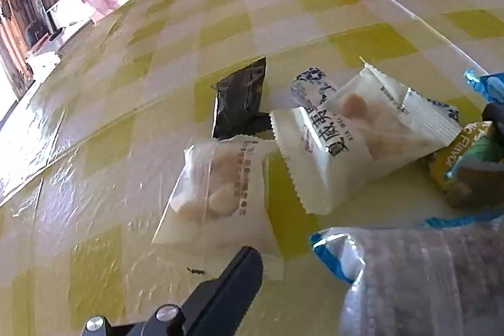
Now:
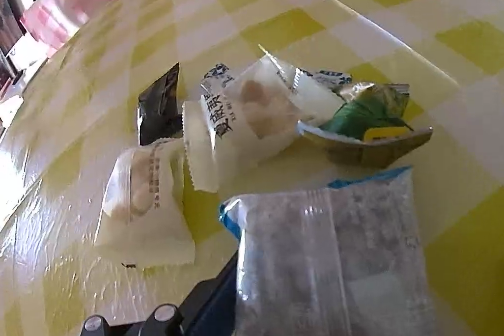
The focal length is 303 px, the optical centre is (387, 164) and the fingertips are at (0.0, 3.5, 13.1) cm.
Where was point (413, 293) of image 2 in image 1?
out of view
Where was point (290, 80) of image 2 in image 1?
[399, 100]
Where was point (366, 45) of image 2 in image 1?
[461, 77]
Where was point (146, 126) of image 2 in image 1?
[225, 118]
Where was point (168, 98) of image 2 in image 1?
[254, 93]
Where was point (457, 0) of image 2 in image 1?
out of view
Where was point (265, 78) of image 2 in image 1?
[367, 93]
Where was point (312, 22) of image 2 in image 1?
[403, 41]
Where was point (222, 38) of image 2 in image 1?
[307, 39]
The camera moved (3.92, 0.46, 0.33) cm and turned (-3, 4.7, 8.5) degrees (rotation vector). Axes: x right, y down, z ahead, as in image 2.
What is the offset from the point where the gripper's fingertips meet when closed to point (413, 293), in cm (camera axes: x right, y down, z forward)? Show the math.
Same point in image 1: out of view, so can't triangulate
Estimated depth ≈ 8.2 cm
Right of the camera ≈ 0.8 cm
Down from the camera ≈ 3.8 cm
From the fingertips = (right, down, depth) - fingertips = (0.8, 3.8, 8.2) - (0.0, 3.5, 13.1) = (0.8, 0.3, -4.9) cm
If I closed now, would that point be between the fingertips? maybe
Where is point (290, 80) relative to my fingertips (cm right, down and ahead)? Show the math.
Same point in image 1: (399, 100)
Lens distortion: too large to triangulate
Estimated depth ≈ 13.8 cm
Right of the camera ≈ -4.7 cm
Down from the camera ≈ -4.0 cm
From the fingertips = (right, down, depth) - fingertips = (-4.7, -4.0, 13.8) - (0.0, 3.5, 13.1) = (-4.7, -7.5, 0.7) cm
If I closed now, would that point be between the fingertips? no
